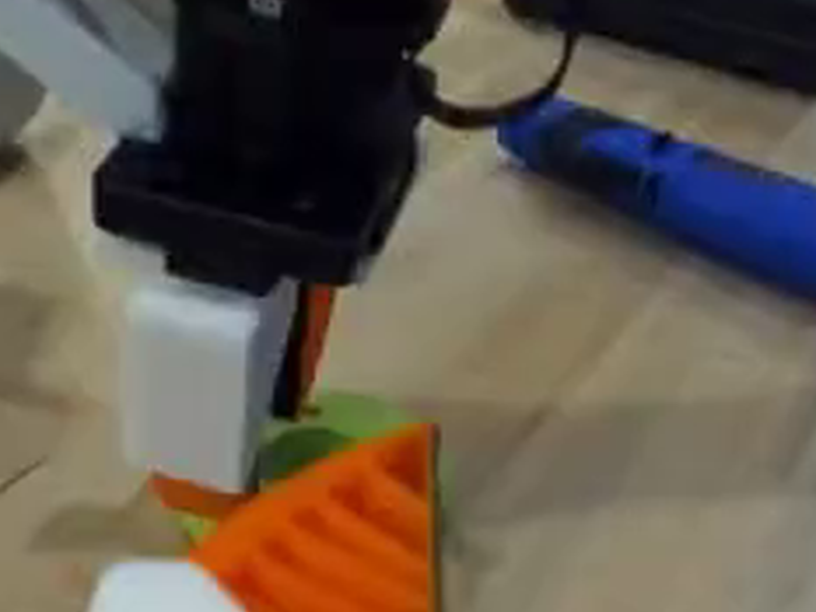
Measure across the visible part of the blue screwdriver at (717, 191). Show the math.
Actual span ~ 4.3 cm
Edges: (696, 246), (731, 158)
Span in the image = sqrt((731 - 696)**2 + (246 - 158)**2) = 95 px
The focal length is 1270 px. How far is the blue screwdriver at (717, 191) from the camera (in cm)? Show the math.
Depth = focal length * actual span / span in the image = 1270 * 4.3 / 95 = 57.5 cm
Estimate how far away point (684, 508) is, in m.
0.451
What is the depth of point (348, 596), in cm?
16.2
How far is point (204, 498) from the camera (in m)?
0.378
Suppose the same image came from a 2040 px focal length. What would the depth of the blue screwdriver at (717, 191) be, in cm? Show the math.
Depth = focal length * actual span / span in the image = 2040 * 4.3 / 95 = 92.3 cm
